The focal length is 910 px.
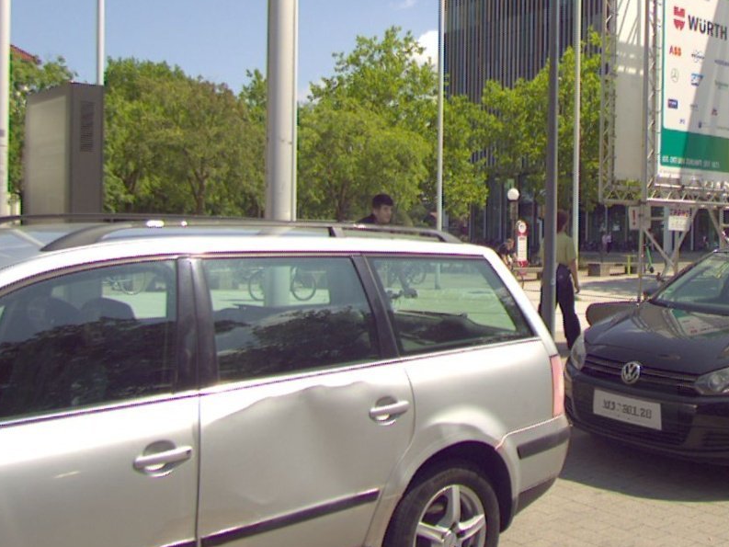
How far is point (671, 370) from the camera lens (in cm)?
552

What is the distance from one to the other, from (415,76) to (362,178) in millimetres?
20423

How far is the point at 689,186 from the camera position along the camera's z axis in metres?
11.0

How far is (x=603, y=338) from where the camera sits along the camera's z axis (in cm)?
607

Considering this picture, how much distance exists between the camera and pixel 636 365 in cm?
568

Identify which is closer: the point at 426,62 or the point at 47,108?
the point at 47,108

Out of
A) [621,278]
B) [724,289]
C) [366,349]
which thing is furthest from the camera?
[621,278]

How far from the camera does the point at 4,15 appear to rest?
9680 mm

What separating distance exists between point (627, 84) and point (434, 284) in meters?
18.1

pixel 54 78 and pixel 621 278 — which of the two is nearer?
pixel 54 78

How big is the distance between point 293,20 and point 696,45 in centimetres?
732

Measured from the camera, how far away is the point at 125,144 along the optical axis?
2689cm

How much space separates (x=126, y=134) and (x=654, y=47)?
57.2 feet

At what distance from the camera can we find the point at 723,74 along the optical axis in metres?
11.5

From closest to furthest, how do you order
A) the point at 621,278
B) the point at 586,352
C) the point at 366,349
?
the point at 366,349 < the point at 586,352 < the point at 621,278

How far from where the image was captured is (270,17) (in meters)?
5.38

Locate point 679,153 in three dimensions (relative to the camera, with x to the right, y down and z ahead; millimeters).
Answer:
(3844, -1398, 10909)

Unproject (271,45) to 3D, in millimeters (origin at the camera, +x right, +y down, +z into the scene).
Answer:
(-542, -1294, 5354)

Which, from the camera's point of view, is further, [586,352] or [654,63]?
[654,63]

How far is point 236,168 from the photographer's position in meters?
27.3

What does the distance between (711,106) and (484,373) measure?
488 centimetres

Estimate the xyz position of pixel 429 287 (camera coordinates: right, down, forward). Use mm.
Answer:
(2038, 389, 27954)

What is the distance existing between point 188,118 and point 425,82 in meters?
23.7
